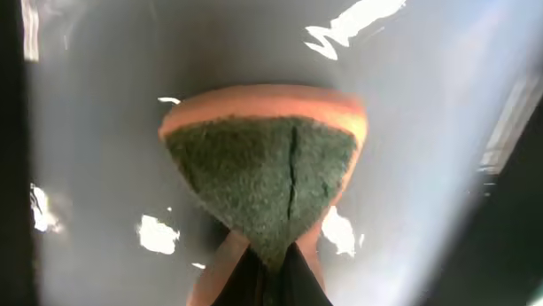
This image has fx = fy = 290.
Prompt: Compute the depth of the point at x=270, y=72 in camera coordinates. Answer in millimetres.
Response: 102 millimetres

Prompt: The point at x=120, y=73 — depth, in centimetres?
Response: 9.9 centimetres

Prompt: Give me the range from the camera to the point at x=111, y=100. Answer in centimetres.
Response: 10.2 centimetres

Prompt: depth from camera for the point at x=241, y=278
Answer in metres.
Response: 0.067 metres

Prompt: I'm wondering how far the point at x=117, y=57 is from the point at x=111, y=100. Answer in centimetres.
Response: 1.6 centimetres

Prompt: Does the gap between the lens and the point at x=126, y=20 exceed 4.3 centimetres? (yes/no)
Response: Yes

